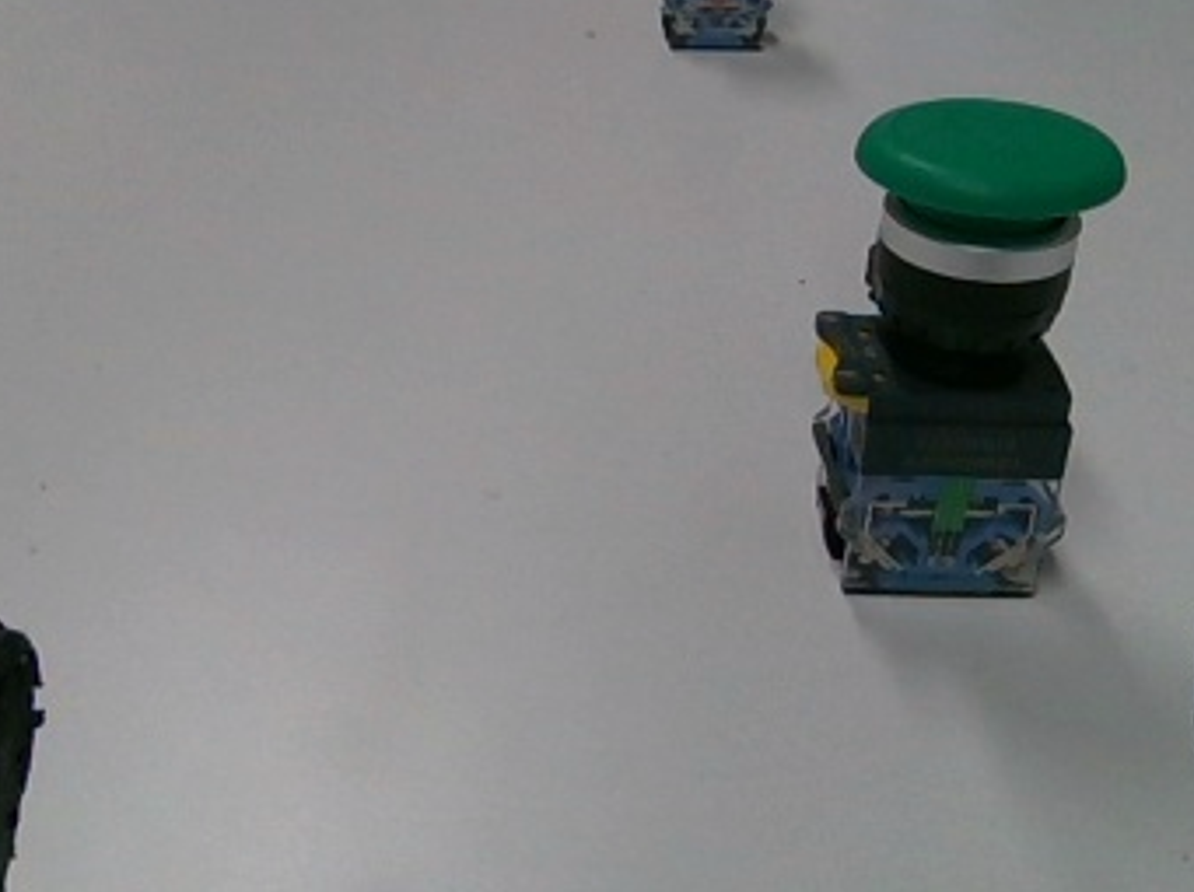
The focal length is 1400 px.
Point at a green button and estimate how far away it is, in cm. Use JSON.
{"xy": [989, 169], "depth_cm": 20.0}
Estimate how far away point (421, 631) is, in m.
0.237
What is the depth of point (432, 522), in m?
0.262
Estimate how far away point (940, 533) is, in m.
0.229
